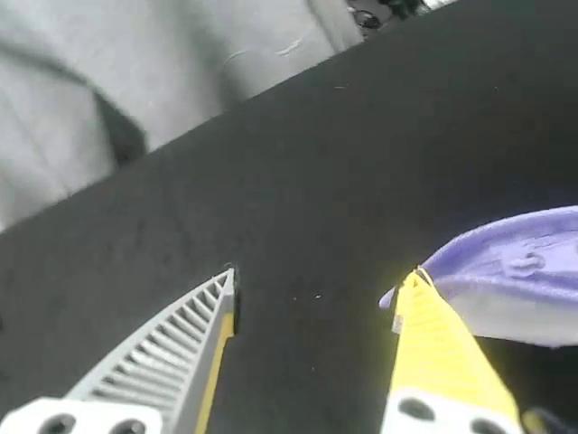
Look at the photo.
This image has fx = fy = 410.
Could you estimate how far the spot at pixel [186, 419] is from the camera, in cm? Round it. 8
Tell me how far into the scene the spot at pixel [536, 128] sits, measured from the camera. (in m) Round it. 0.35
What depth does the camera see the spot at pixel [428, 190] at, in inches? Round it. 14
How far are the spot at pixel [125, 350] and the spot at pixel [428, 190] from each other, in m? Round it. 0.33
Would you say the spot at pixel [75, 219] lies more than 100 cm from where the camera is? No
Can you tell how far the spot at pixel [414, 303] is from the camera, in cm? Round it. 11
